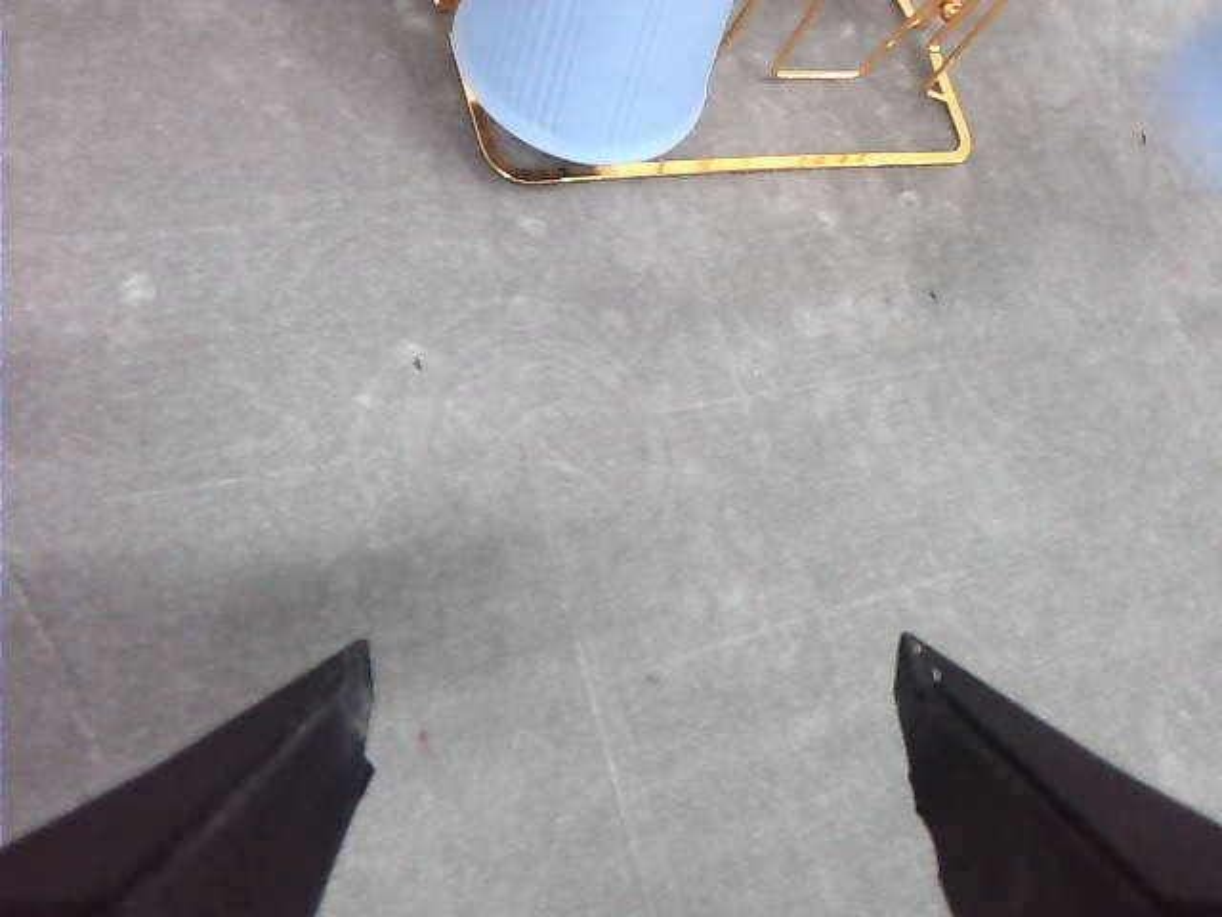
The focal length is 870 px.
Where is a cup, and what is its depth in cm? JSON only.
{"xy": [596, 81], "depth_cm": 25.2}
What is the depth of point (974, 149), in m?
0.415
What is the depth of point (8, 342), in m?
0.240
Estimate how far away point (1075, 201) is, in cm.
42.8
